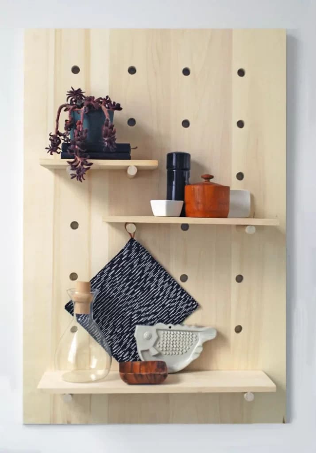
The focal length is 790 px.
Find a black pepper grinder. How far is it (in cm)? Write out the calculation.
Position in the image: (178, 176)
Edges: (179, 152), (180, 216)
Apparent size = sqrt((180 - 179)**2 + (216 - 152)**2) = 64 px
Physical size ~ 14.4 cm
Depth = focal length * physical size / apparent size = 790 * 14.4 / 64 = 177.8 cm
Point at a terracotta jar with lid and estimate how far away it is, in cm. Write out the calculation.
Position in the image: (206, 199)
Edges: (184, 198), (229, 199)
Apparent size = sqrt((229 - 184)**2 + (199 - 198)**2) = 45 px
Physical size ~ 9.7 cm
Depth = focal length * physical size / apparent size = 790 * 9.7 / 45 = 170.3 cm
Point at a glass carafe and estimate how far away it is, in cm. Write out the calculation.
Position in the image: (82, 341)
Edges: (82, 282), (82, 381)
Apparent size = 381 - 282 = 99 px
Physical size ~ 22.1 cm
Depth = focal length * physical size / apparent size = 790 * 22.1 / 99 = 176.4 cm
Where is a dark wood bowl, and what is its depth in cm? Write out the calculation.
Position in the image: (144, 372)
Edges: (119, 372), (167, 372)
Apparent size = 167 - 119 = 48 px
Physical size ~ 10.6 cm
Depth = focal length * physical size / apparent size = 790 * 10.6 / 48 = 174.5 cm
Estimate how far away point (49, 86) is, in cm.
184.1
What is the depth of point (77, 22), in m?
1.87
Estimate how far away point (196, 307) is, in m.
1.85
